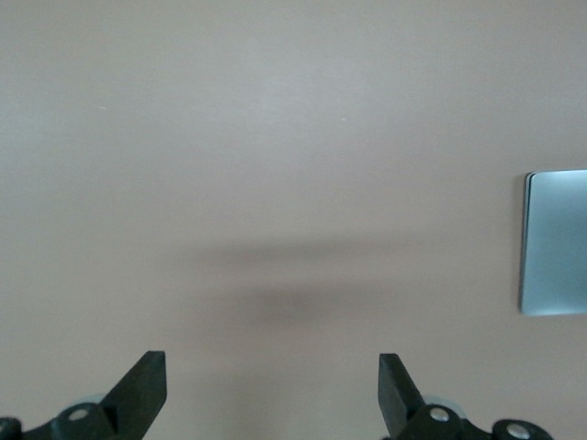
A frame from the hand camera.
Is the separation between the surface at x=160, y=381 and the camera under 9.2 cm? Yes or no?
no
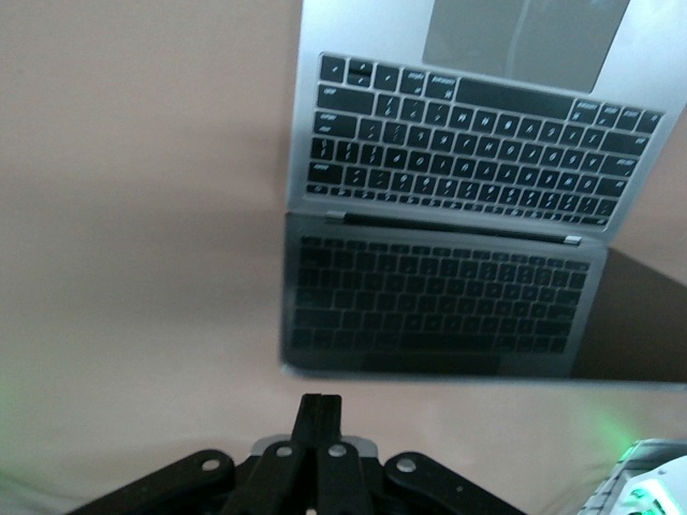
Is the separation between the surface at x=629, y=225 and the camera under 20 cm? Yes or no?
no
